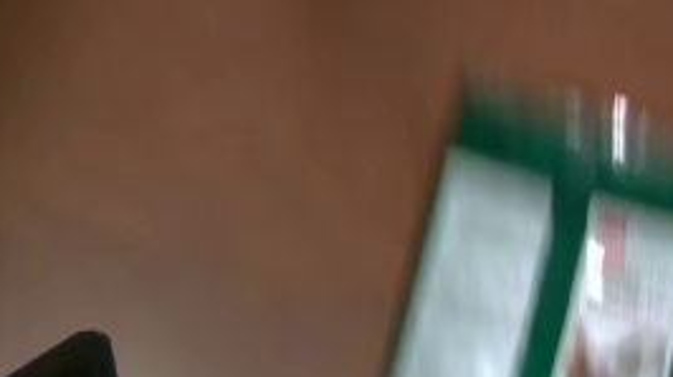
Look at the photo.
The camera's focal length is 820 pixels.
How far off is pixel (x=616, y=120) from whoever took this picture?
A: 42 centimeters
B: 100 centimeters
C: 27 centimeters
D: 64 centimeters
A
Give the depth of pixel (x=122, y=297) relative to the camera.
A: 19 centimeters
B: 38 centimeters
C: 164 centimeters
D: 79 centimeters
B
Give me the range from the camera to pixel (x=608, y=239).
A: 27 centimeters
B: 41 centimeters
B
